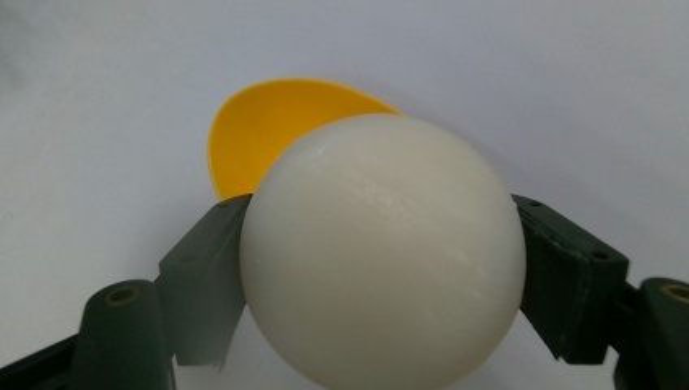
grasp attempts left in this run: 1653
What's the distance from my viewpoint to point (44, 329) (inches)? Reply in plain English. -> The estimated depth of point (44, 329) from the camera is 7.5 inches.
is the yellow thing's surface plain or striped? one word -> plain
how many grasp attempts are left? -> 1653 attempts
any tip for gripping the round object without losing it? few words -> grip evenly on both sides
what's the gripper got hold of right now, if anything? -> a whitish round ball
Please report the distance between the lens and point (75, 241). Use inches. Reply in plain English. -> Point (75, 241) lies at roughly 8.0 inches from the camera.
How much farther from the viewer is point (192, 223) than the ball at (382, 251) (inches)? Reply in plain English. -> The front-to-back separation from the ball at (382, 251) back to point (192, 223) is 5.2 inches.
